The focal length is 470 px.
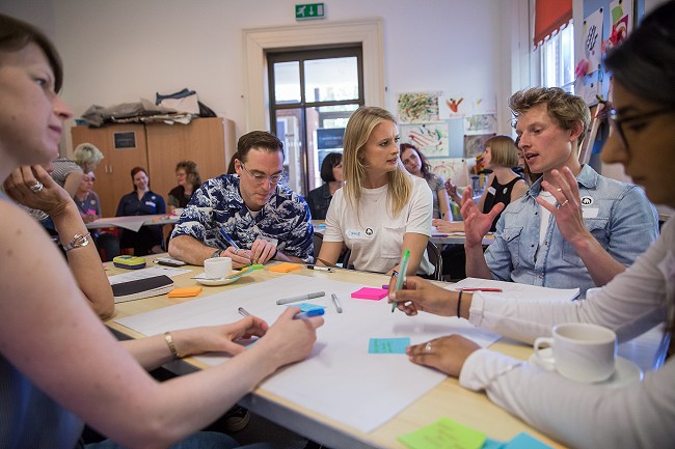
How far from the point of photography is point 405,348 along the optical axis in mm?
979

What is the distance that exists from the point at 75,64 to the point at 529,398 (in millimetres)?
7432

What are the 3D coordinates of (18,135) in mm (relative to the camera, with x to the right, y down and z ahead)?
(-525, -147, 770)

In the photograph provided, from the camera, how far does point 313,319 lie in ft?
3.45

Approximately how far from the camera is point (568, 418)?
670 millimetres

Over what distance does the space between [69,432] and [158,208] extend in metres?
5.14

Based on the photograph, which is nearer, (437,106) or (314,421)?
(314,421)

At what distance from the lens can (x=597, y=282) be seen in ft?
4.96

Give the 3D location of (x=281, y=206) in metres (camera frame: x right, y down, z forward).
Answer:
(-0.29, -0.09, 2.42)

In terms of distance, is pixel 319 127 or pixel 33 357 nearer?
pixel 33 357

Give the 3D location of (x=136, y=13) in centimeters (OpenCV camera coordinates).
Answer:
(-271, -284, 631)

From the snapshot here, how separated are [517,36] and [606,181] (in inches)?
164

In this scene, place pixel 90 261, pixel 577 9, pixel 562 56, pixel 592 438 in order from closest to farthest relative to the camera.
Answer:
pixel 592 438, pixel 90 261, pixel 577 9, pixel 562 56

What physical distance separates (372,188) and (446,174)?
3.78m

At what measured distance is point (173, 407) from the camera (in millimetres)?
714

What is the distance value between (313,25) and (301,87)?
0.78 m

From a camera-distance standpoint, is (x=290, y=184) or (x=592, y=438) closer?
(x=592, y=438)

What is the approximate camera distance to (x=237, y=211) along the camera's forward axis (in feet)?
7.73

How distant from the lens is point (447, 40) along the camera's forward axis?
18.9ft

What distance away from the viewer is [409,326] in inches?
44.6

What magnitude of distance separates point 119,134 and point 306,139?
2.43 meters

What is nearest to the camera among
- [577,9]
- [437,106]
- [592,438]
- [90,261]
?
[592,438]

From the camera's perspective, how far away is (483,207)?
426 centimetres
